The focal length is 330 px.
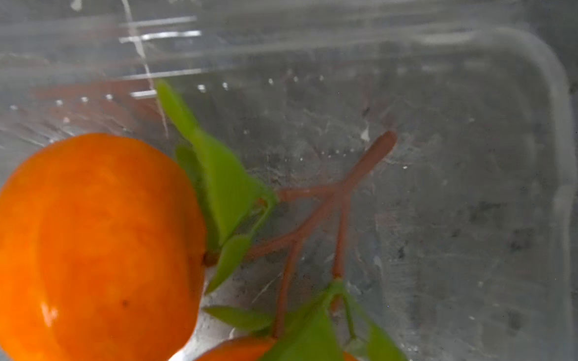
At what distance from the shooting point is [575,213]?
0.133m

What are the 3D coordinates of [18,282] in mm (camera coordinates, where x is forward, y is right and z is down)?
(73, -63, 22)

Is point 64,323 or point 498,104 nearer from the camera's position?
point 64,323

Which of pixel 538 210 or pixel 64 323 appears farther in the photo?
pixel 538 210

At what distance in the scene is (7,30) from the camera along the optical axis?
0.120m

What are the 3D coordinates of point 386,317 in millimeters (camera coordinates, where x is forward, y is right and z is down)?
(129, 39, 51)

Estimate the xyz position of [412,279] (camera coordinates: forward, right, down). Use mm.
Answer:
(129, 49, 37)

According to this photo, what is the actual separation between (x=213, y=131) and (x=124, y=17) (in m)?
0.048

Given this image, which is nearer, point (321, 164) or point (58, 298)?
point (58, 298)

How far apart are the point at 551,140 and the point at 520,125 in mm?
13

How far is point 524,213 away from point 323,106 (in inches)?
3.46

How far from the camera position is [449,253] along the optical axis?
13.0 centimetres

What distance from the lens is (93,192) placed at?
0.080 meters

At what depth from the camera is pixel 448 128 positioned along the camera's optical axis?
129 millimetres

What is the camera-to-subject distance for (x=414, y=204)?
0.423 feet

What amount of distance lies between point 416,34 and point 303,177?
0.210ft

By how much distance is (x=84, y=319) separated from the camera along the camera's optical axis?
2.90 inches

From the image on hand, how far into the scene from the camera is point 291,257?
0.126 m

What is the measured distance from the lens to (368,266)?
5.05 inches

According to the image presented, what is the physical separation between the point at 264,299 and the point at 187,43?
0.094 meters

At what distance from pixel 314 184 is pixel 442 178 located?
0.049m
